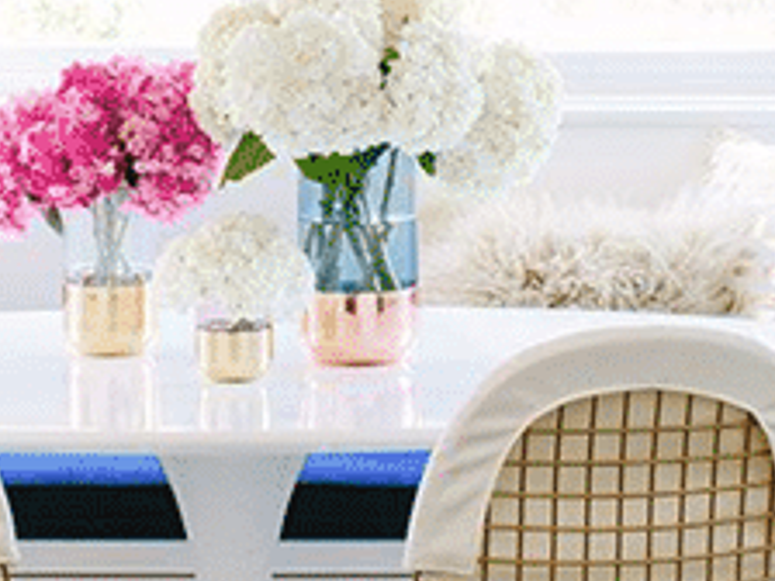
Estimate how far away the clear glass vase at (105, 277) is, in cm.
360.5
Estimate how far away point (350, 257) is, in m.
3.602
